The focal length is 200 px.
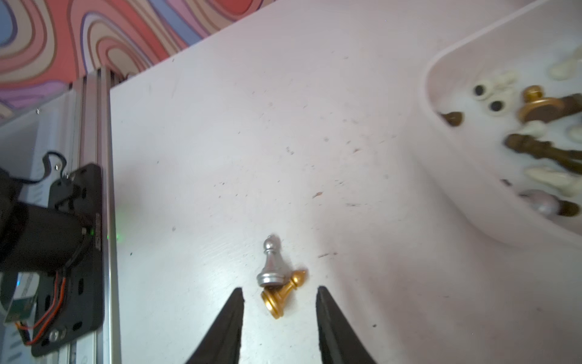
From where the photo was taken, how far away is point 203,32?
1.331 feet

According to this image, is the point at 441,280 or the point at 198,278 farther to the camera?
the point at 198,278

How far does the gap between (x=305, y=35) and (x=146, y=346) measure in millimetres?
409

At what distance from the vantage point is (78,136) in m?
0.323

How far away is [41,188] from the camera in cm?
29.4

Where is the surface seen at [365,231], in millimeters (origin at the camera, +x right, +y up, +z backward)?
(80, -44, -193)

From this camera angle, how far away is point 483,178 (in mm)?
135

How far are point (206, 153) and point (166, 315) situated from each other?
6.68 inches

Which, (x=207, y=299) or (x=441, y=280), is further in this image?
(x=207, y=299)

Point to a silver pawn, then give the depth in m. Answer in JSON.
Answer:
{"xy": [272, 264], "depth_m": 0.194}

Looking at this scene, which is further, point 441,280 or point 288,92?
point 288,92

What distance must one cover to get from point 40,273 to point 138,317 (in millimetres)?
125

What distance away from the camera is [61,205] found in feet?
0.855

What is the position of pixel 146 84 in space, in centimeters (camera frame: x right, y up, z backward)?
(-22.6, 15.2, -34.3)

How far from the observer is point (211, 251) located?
214mm

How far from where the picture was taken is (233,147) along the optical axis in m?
0.259

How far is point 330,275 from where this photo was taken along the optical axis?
0.184 metres

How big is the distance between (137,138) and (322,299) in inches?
13.01

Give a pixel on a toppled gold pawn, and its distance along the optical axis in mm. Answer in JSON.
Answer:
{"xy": [282, 294], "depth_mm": 179}
